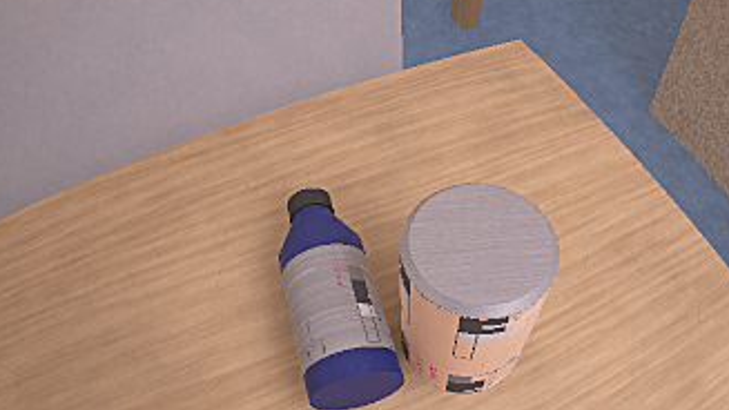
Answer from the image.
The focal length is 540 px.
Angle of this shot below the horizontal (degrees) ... 52°
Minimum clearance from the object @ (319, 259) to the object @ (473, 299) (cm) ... 0.7 cm
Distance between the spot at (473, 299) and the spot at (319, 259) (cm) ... 11.0 cm
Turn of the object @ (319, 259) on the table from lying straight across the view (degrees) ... 76°
